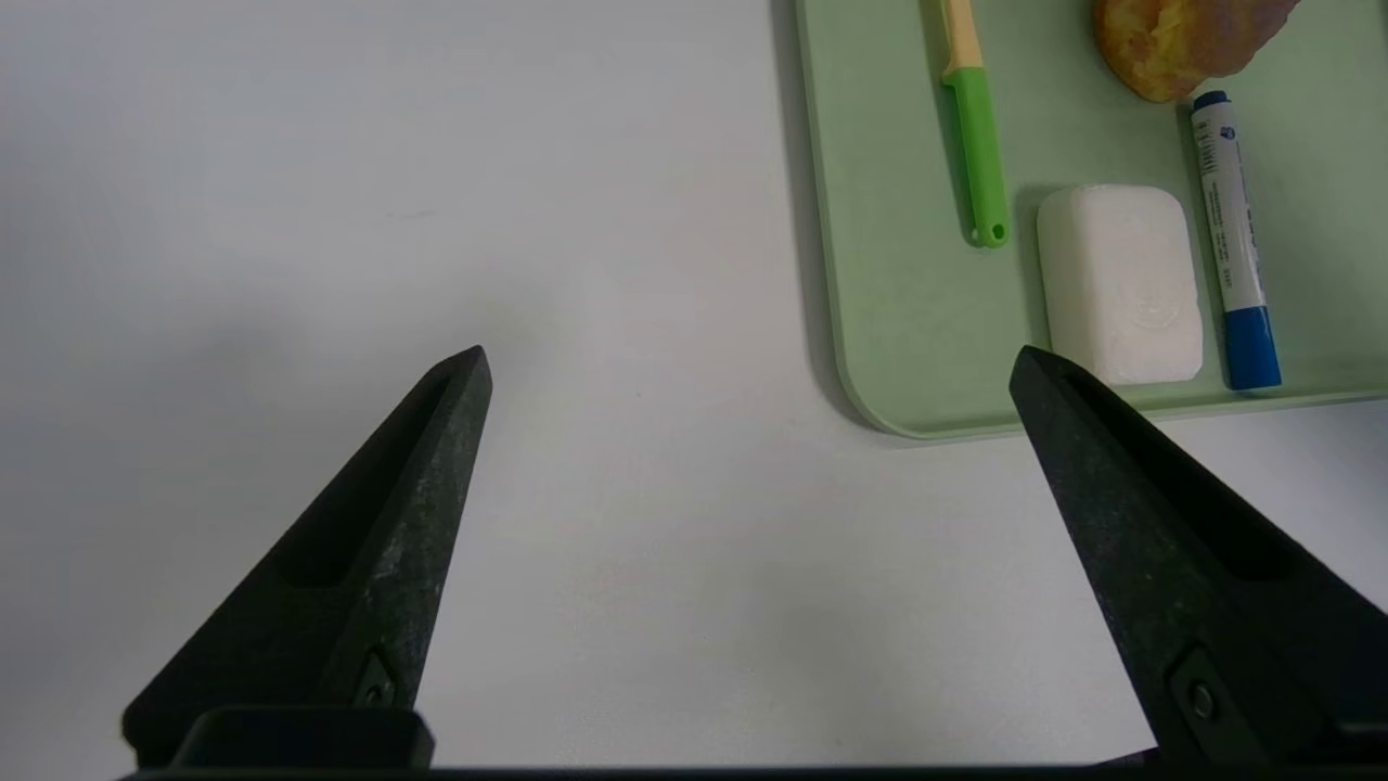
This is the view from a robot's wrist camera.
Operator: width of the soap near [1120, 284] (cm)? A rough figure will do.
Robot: Just about 6cm.
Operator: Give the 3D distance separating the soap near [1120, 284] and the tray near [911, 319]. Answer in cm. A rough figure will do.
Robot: The distance is about 9cm.
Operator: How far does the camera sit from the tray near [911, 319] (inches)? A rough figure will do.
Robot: Close to 11in.
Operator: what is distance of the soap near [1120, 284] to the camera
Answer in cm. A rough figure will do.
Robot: Its depth is about 29cm.
